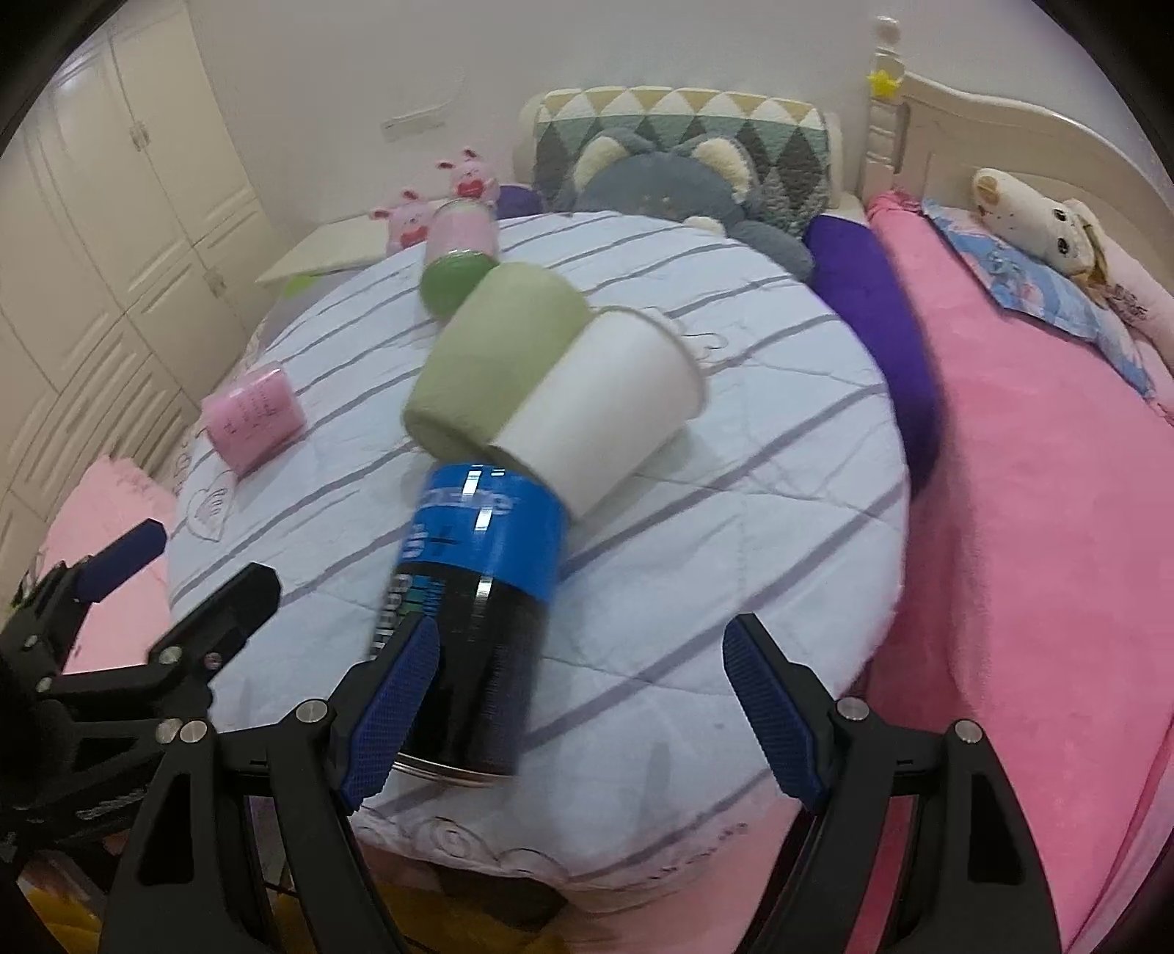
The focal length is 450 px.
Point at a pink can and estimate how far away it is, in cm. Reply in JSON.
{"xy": [250, 419], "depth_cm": 24.4}
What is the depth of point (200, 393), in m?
1.350
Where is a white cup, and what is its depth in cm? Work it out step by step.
Location: (625, 385)
Endpoints: (554, 365), (652, 452)
Apparent size = √((652 - 554)² + (452 - 365)²) = 131 px
Real size ≈ 5.8 cm
Depth = focal length × real size / apparent size = 450 × 5.8 / 131 = 19.9 cm
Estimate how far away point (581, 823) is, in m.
0.143
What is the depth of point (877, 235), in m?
0.650
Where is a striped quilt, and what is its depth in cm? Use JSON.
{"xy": [772, 508], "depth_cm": 20.3}
